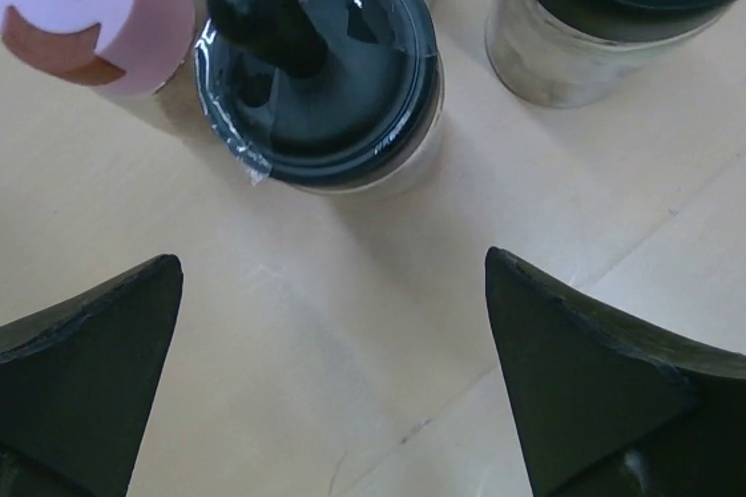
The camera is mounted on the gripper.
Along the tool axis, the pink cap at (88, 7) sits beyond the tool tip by 5 centimeters.
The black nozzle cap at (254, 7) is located 8 centimeters from the end effector's fingertips.
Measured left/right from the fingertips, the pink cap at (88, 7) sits 6 centimeters left.
